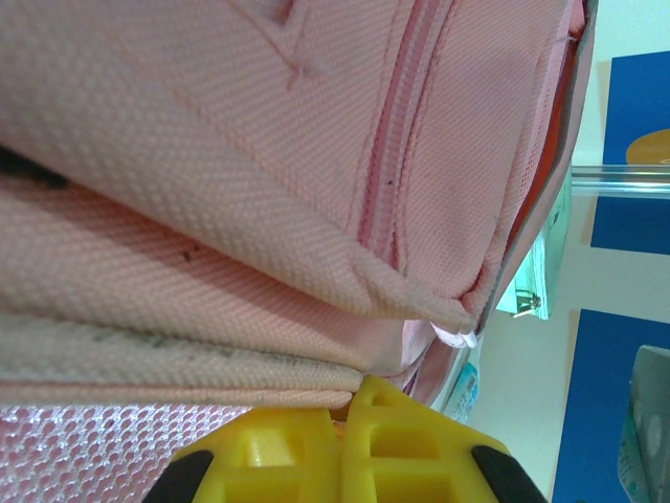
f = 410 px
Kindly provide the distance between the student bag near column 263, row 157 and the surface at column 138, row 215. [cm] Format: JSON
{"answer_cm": 2.1}
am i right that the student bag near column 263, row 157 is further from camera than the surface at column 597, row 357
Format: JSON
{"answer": false}
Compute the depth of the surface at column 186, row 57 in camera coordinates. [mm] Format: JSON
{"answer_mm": 55}
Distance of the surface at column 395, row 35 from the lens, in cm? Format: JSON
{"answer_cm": 8.4}
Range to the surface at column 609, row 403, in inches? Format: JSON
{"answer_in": 24.3}
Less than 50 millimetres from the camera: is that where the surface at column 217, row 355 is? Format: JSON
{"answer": false}
